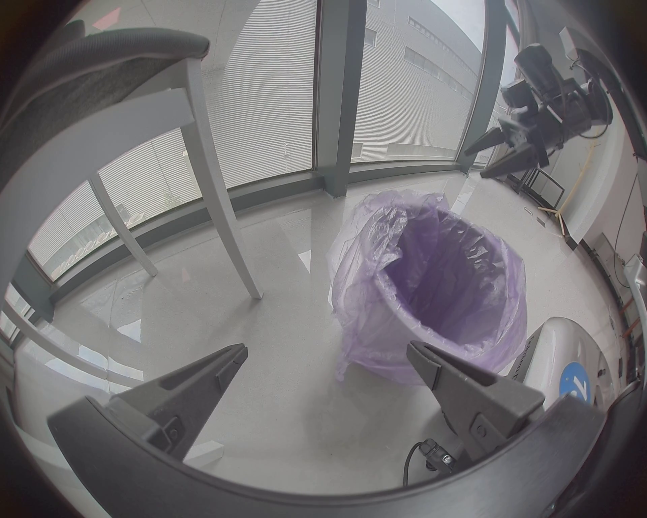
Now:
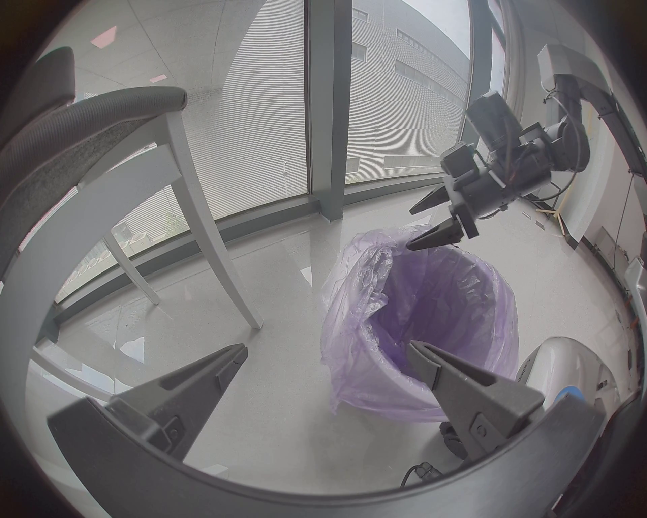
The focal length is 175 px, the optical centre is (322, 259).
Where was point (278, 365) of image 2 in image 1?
[279, 335]
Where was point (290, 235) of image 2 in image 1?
[293, 210]
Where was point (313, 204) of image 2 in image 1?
[317, 180]
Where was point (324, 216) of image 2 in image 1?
[327, 193]
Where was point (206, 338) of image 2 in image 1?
[204, 308]
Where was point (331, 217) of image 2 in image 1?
[335, 193]
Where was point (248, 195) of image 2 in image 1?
[251, 168]
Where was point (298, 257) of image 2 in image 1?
[299, 231]
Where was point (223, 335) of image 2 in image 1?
[222, 305]
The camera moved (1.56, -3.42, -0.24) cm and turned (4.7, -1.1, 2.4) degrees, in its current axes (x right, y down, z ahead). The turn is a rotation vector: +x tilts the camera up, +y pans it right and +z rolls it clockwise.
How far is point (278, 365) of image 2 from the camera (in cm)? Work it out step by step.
Match in image 1: (279, 335)
Lens distortion: too large to triangulate
Depth by eye: about 32.8 cm
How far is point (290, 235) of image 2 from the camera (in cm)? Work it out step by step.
Match in image 1: (293, 210)
Lens distortion: small
Corrected for the turn = (293, 210) rotated by (-4.7, 1.1, -2.4) degrees = (295, 226)
Shift in y = 226 - 235 = -9 px, too small to triangulate
Depth by eye: about 62.8 cm
